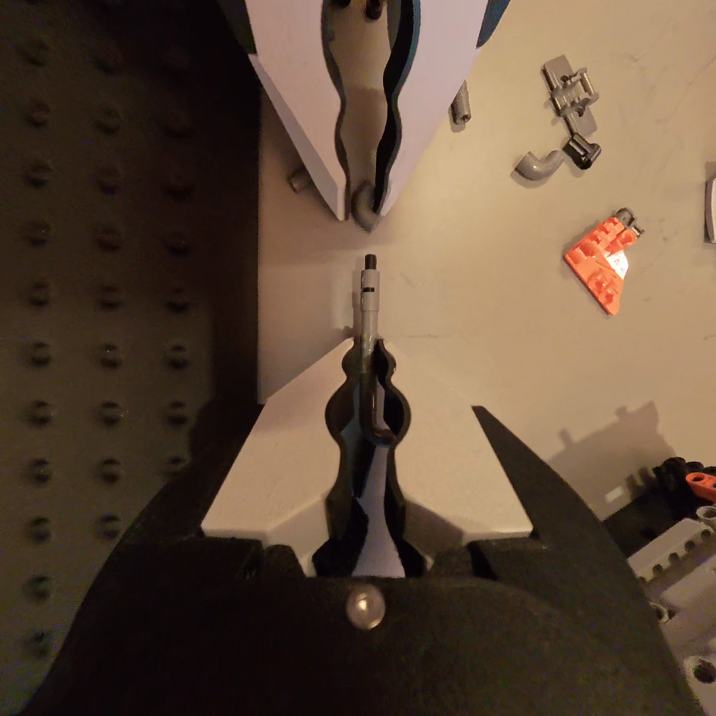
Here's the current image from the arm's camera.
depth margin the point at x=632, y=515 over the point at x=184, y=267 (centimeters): 2
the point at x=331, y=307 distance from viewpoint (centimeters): 16
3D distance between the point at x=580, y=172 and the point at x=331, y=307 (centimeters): 14
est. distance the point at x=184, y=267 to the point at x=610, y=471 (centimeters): 22
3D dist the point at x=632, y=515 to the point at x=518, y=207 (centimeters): 16
